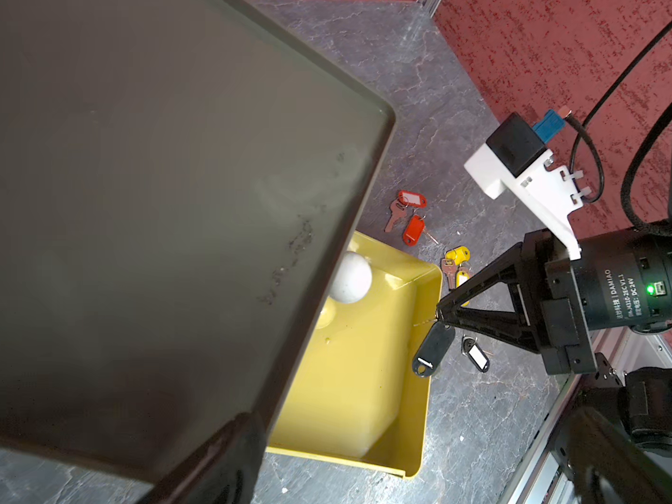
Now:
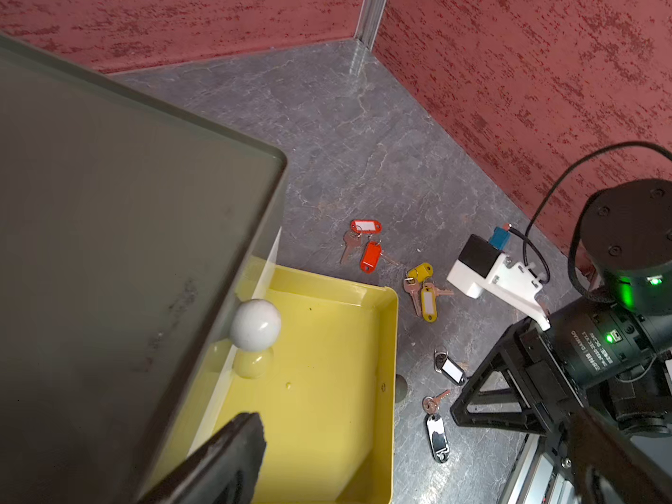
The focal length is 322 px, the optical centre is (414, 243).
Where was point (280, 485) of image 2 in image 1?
[312, 432]
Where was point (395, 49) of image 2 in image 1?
[456, 23]
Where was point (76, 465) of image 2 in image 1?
[213, 383]
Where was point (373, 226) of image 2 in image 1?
[418, 201]
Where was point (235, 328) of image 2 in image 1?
[337, 276]
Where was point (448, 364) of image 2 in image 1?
[475, 349]
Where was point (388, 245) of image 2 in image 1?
[430, 222]
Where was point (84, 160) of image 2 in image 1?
[211, 76]
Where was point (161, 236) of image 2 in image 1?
[281, 170]
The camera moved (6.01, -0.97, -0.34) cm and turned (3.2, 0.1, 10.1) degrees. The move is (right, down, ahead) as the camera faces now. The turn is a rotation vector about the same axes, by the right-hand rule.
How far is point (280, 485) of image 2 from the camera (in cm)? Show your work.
Same point in image 1: (312, 432)
Lens distortion: small, but non-square pixels can throw off triangulation
Depth by eye: about 29.5 cm
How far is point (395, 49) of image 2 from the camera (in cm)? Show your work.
Same point in image 1: (456, 23)
Lens distortion: small, but non-square pixels can throw off triangulation
Depth by eye: about 75.4 cm
